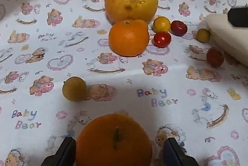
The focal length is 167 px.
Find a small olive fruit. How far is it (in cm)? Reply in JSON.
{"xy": [74, 88], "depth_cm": 14.8}
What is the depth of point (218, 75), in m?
0.18
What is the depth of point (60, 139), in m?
0.13
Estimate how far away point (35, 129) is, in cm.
13.7
